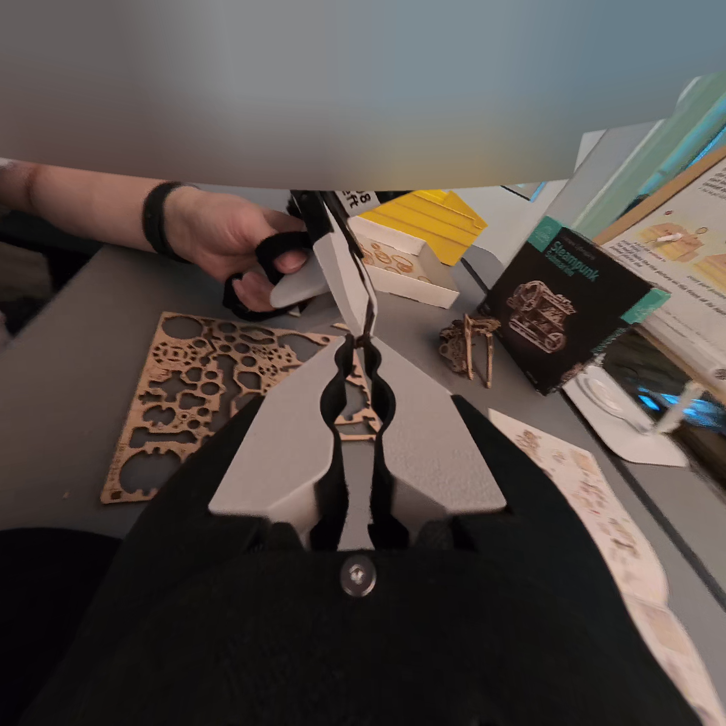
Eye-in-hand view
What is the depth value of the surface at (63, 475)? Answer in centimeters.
The depth is 16.6 cm.
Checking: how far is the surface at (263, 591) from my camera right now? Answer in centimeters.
Around 4.8 cm.
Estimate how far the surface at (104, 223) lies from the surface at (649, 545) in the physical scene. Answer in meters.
About 0.576 m, straight-line.
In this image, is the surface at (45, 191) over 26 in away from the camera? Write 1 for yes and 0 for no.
0
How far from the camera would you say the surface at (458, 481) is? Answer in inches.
2.7 in.
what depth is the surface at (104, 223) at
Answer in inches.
It's 10.9 in away.
